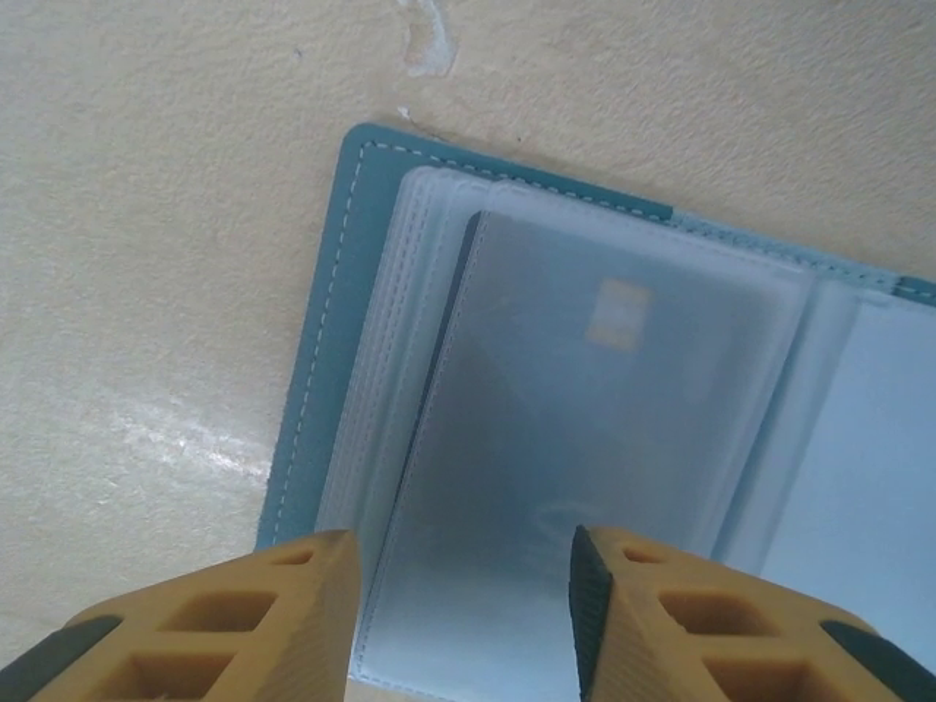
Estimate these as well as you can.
**To get the card holder at pixel (312,394) over to the credit cards at pixel (585,410), would it have to go right or left in the image?**
right

**Up or down: which image direction moves the gripper away from the card holder at pixel (312,394)?**
down

